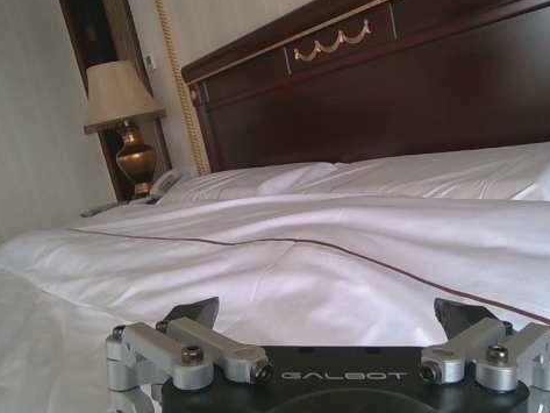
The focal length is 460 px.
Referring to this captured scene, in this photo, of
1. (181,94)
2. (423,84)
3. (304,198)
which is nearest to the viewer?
(304,198)

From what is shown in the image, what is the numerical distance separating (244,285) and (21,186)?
10.846ft

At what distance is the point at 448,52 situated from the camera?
1.14m

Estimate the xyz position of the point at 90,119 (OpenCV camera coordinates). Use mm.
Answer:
(-949, -451, 2409)

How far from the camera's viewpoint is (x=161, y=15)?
7.614 feet

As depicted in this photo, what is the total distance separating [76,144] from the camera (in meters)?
3.54

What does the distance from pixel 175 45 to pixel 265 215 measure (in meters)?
1.86

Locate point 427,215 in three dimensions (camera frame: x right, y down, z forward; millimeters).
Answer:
(174, 11, 508)

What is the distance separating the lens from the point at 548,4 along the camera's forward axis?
3.049 feet

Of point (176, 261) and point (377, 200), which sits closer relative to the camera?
point (377, 200)

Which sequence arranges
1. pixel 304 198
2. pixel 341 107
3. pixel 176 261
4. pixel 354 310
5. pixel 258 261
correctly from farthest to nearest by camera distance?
pixel 341 107 → pixel 304 198 → pixel 176 261 → pixel 258 261 → pixel 354 310

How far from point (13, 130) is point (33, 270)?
2599mm

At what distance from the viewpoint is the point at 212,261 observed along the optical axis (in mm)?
640

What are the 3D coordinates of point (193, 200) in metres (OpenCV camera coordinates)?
(-0.285, -0.021, 1.640)

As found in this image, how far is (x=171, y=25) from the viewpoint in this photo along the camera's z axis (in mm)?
2281

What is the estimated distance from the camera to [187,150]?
2.51 metres

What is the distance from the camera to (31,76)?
3.38m

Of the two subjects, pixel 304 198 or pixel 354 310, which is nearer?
pixel 354 310

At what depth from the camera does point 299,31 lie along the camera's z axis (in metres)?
1.52

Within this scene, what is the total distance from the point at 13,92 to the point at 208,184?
7.821ft

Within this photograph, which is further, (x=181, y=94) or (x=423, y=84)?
(x=181, y=94)

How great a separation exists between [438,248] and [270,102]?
140.2 centimetres

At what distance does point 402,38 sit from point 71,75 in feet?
9.91
